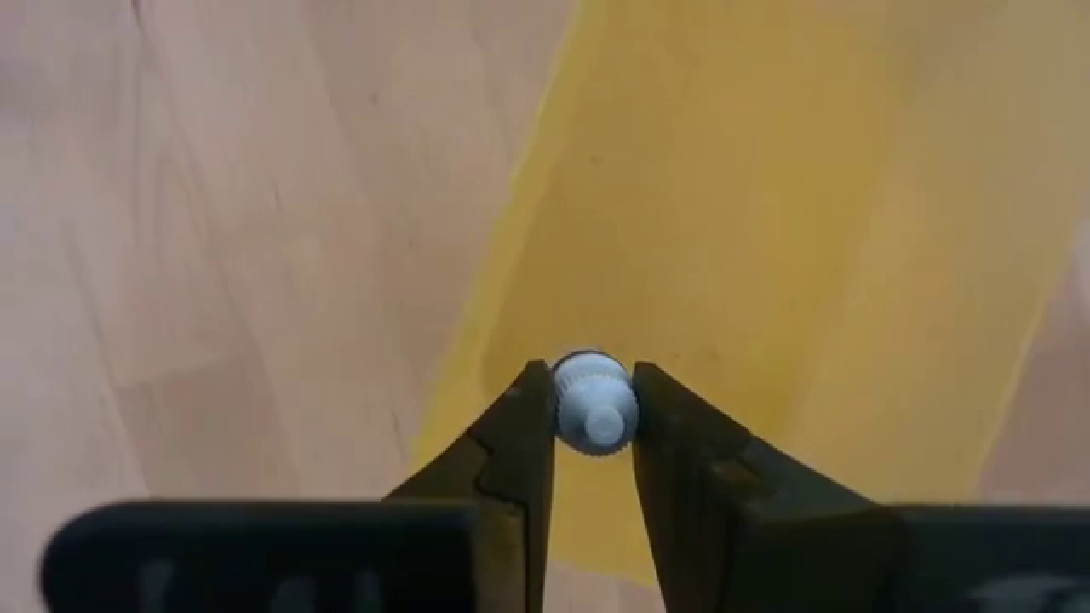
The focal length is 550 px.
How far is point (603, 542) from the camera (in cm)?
18.8
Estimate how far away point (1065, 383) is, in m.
0.195
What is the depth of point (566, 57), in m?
0.173
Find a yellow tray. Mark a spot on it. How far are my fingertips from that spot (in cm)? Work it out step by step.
Where the fingertips would meet: at (600, 401), depth ≈ 10.9 cm
Yellow tray: at (789, 222), depth ≈ 18.3 cm
Forward = object depth − fingertip depth = 18.3 − 10.9 = 7.4 cm
Right of the fingertips ≈ 7.1 cm
Down from the fingertips ≈ -4.7 cm
Total distance = √(forward² + right² + down²) = √(7.4² + 7.1² + (-4.7)²) = 11.3 cm
